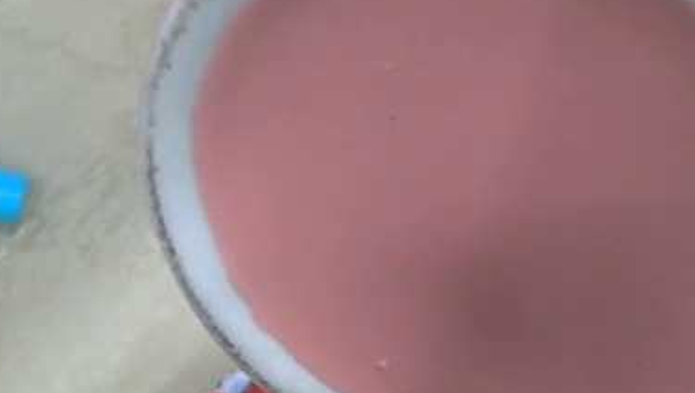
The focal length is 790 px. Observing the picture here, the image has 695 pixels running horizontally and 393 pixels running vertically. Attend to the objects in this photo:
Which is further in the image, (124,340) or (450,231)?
(124,340)

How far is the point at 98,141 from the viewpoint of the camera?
0.461m

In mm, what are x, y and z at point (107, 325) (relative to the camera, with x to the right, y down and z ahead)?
(-118, 66, 436)

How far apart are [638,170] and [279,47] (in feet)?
0.108

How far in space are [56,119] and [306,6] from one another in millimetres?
415

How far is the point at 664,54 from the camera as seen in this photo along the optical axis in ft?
0.194

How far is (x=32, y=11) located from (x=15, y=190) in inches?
4.30

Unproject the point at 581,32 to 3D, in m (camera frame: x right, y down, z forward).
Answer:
(0.019, -0.013, 0.062)

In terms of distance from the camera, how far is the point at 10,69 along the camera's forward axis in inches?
18.08

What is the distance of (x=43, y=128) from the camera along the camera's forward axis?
1.493ft

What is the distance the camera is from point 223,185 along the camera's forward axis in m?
0.080

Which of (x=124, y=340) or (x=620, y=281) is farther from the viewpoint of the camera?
(x=124, y=340)

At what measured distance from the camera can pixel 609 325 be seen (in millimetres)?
71

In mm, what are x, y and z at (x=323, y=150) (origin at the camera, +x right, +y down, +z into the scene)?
(-2, -4, 76)

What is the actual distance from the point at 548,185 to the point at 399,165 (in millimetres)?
14

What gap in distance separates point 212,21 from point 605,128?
0.035 m

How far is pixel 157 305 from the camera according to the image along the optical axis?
44.5 centimetres

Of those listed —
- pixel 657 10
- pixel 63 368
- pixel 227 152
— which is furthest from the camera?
pixel 63 368

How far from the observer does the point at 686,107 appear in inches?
2.37

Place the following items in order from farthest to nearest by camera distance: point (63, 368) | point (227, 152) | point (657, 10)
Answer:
point (63, 368) → point (227, 152) → point (657, 10)

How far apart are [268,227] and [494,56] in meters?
0.029

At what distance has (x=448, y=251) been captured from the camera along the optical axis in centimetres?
7.5

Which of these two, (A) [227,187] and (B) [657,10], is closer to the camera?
(B) [657,10]
